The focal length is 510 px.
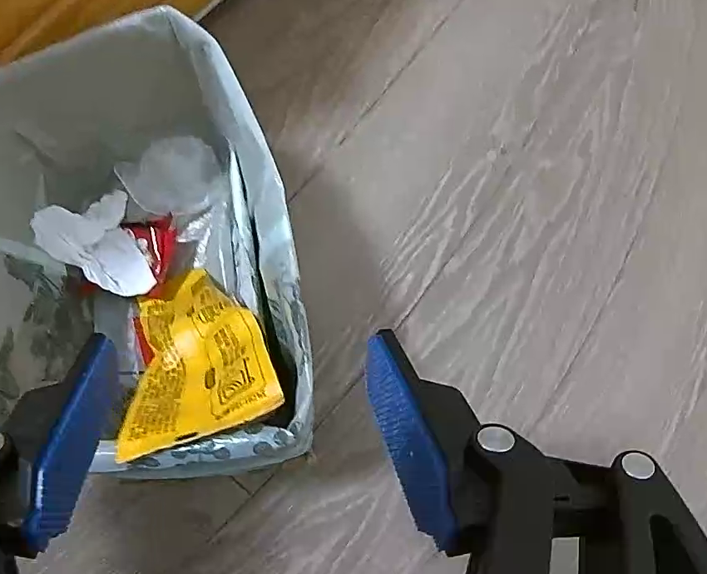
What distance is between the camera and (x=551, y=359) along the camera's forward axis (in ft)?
1.364

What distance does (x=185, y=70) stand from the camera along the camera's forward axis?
33.3 centimetres

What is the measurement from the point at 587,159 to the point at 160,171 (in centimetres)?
40.7

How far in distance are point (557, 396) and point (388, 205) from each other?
0.223 meters

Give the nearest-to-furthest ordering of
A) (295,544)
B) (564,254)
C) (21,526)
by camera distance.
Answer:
(21,526)
(295,544)
(564,254)

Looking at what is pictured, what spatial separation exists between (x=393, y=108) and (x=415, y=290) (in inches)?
7.03

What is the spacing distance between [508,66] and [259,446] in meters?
0.458

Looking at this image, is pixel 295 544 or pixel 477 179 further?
pixel 477 179

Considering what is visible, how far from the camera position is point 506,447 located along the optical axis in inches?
3.40

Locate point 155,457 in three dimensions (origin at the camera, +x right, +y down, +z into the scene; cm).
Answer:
(-8.6, 8.1, 21.3)

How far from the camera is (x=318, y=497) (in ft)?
1.261

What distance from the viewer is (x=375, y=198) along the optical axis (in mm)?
446

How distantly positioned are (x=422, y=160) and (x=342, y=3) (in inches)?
8.49

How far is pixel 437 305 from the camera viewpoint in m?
0.423

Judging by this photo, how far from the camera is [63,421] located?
8.3 cm

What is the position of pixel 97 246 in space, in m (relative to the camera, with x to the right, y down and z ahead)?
(-0.206, -0.029, 0.377)

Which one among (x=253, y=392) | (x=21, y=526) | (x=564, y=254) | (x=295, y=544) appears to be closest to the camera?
(x=21, y=526)

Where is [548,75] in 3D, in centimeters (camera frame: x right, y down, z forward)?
(22.0, -21.4, 49.1)

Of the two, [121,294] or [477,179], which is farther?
[477,179]

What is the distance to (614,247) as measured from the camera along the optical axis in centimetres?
44.3

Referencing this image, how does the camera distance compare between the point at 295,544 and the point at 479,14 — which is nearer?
the point at 295,544

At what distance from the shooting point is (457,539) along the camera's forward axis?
0.076 m

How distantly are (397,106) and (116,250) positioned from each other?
0.957ft
